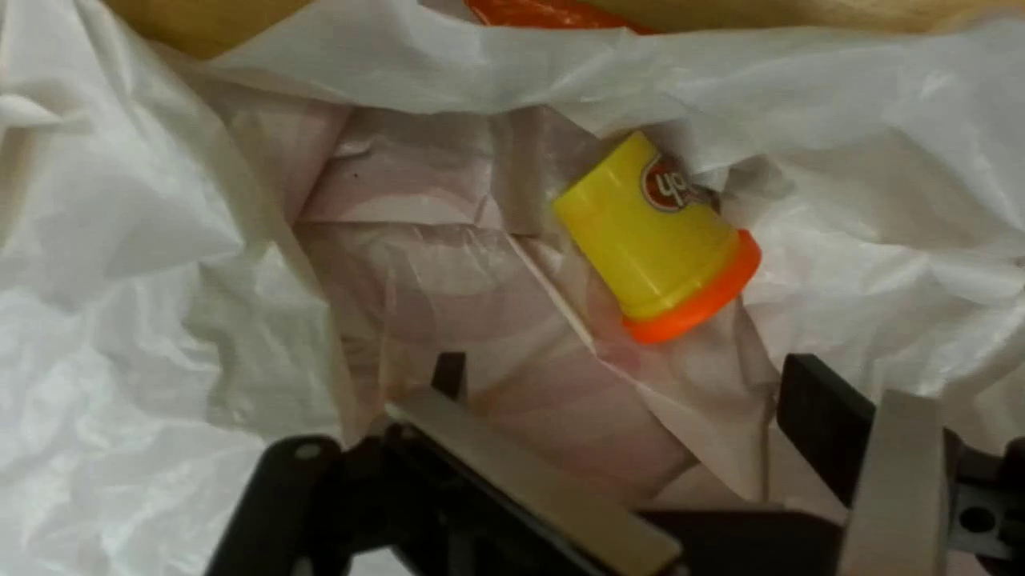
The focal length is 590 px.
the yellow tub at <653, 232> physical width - 0.040m
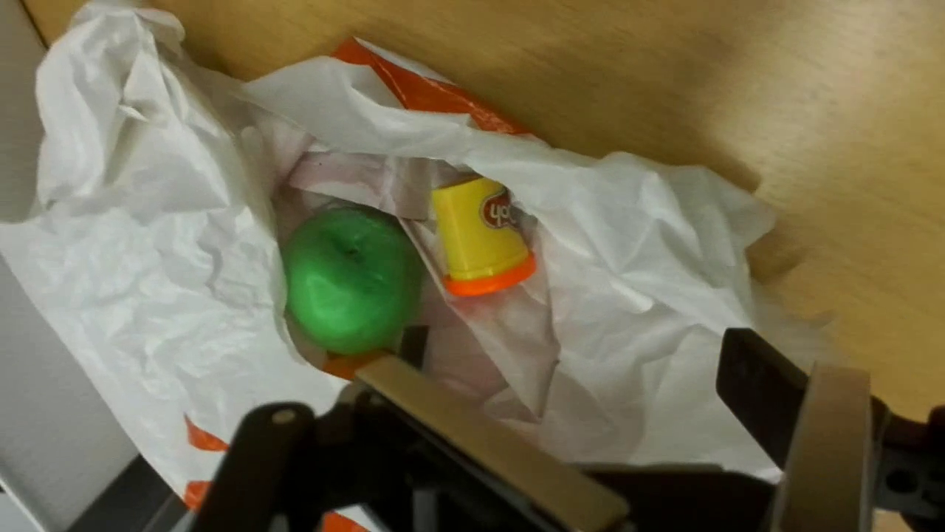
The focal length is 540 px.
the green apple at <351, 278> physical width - 0.073m
